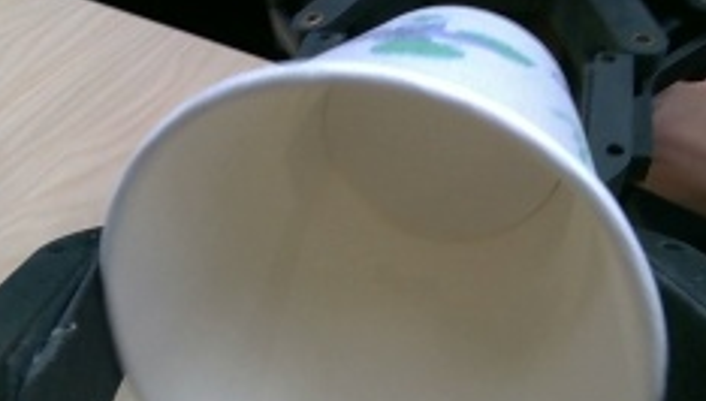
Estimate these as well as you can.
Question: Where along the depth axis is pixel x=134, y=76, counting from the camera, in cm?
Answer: That's 44 cm.

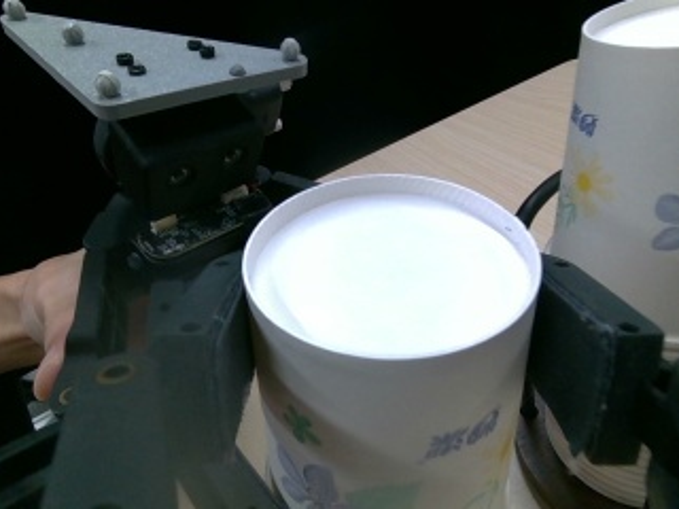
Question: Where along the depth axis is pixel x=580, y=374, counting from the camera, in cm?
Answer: That's 7 cm.

